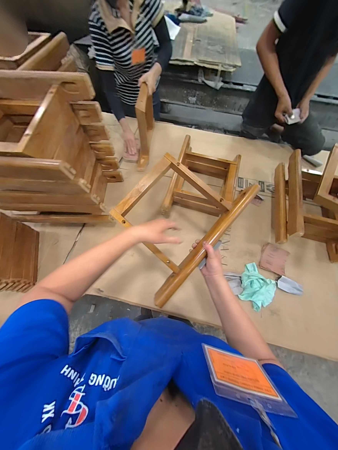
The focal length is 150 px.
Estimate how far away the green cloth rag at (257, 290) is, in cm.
70.1
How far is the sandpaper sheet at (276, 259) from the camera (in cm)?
75.4
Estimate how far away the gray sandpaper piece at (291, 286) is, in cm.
71.1
